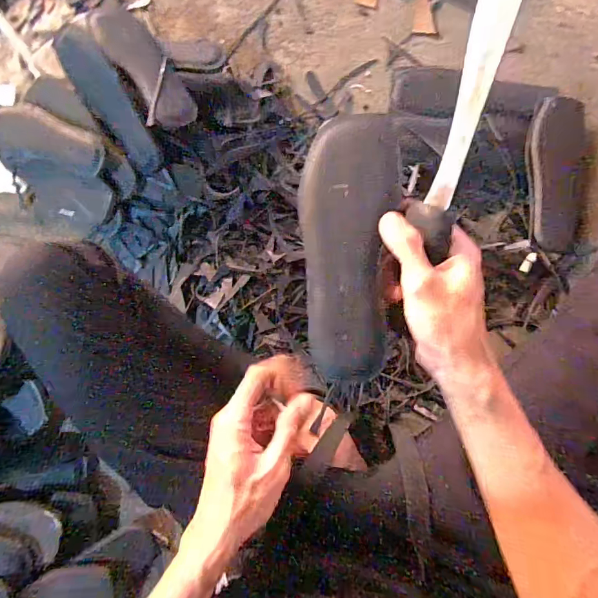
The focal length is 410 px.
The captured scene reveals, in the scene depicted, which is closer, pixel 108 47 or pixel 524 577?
pixel 524 577

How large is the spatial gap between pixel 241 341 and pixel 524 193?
0.486 meters

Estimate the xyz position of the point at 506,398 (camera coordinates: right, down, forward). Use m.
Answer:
(0.153, 0.073, 0.332)

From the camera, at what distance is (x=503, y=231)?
0.671 m

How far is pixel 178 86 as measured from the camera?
2.006ft

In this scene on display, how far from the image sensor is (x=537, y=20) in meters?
0.708

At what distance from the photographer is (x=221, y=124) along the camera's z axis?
0.646m

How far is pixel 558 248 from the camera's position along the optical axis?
2.168ft

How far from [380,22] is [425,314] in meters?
0.617

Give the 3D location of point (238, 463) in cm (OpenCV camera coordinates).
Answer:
(-5.2, 13.2, 34.2)

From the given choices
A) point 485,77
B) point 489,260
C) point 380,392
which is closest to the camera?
point 485,77

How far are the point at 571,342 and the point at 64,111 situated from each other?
85.3 centimetres

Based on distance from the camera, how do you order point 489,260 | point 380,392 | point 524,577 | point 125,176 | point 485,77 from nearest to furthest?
point 485,77, point 524,577, point 380,392, point 125,176, point 489,260

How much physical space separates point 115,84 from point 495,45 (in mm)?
521

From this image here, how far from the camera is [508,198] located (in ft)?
2.159

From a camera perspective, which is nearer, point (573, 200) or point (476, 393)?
point (476, 393)

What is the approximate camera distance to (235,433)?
348mm

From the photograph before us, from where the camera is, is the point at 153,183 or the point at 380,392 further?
the point at 153,183

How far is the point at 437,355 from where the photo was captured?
334 mm

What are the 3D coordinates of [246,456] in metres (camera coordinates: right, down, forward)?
(-0.046, 0.128, 0.347)

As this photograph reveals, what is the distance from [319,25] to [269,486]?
738mm

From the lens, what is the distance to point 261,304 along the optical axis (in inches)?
25.42

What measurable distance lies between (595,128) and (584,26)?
17.5 centimetres
